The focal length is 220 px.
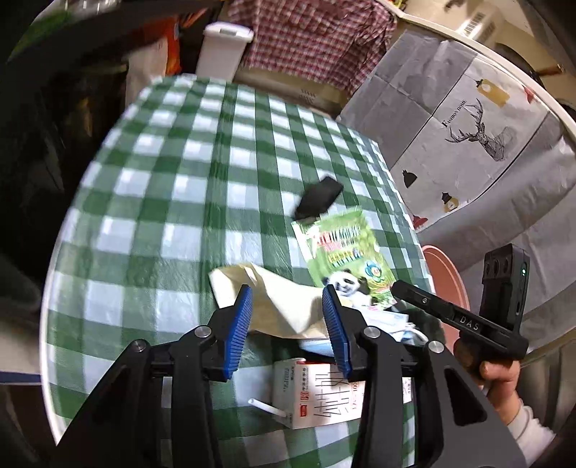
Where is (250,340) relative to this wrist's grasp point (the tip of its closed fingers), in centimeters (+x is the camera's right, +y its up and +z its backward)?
(-2.8, -4.4, -2.1)

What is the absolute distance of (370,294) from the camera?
0.710ft

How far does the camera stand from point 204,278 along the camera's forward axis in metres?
0.161

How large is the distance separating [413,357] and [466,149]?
688 mm

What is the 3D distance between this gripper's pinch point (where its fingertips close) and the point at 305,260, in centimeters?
8.3

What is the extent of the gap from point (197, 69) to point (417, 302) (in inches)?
39.64

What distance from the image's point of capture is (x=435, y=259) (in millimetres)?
438

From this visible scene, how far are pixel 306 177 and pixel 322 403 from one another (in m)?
0.245

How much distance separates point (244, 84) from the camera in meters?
0.985

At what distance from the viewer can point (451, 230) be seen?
472 mm

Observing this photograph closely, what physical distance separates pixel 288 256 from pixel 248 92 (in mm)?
315

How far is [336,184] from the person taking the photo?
0.248 meters

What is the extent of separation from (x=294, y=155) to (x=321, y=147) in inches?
2.74

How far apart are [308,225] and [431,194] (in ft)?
1.891

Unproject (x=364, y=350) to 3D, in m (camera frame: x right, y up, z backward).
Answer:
(0.027, -0.042, -0.069)

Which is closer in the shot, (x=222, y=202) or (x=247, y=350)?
(x=247, y=350)

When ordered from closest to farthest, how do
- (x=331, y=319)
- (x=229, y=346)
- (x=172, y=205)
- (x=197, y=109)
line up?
(x=229, y=346)
(x=331, y=319)
(x=172, y=205)
(x=197, y=109)

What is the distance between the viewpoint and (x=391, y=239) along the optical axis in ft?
0.961

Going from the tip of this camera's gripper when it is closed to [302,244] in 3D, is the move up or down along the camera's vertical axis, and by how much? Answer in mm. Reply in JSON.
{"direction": "up", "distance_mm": 25}

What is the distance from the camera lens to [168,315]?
13.4 centimetres

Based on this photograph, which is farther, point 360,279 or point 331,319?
point 360,279

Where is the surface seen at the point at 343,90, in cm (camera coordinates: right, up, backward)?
(31.1, 80.9, -102.7)

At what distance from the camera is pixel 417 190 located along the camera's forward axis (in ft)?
2.114

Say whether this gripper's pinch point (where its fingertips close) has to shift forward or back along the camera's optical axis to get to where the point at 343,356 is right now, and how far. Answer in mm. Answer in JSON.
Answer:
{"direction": "back", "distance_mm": 64}

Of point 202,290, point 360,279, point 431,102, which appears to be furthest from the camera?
point 431,102

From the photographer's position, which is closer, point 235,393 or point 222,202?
point 235,393

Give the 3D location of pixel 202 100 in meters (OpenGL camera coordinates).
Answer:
(-0.130, 0.201, -0.272)
